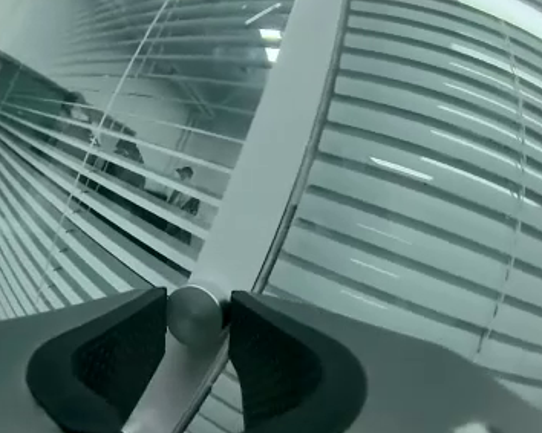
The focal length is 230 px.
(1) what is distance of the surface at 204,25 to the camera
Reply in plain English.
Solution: The z-distance from the camera to the surface at 204,25 is 169 millimeters.
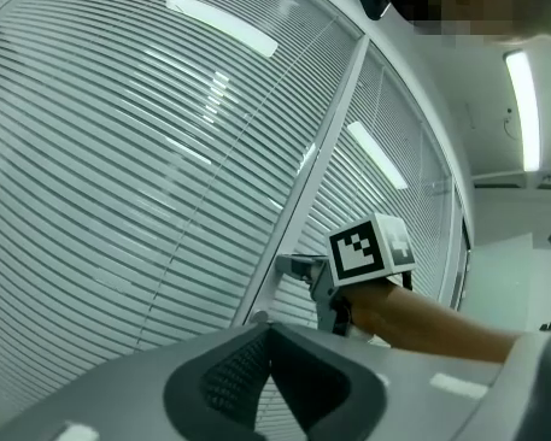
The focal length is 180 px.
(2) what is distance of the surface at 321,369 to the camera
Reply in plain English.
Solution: The z-distance from the camera to the surface at 321,369 is 59 millimeters.
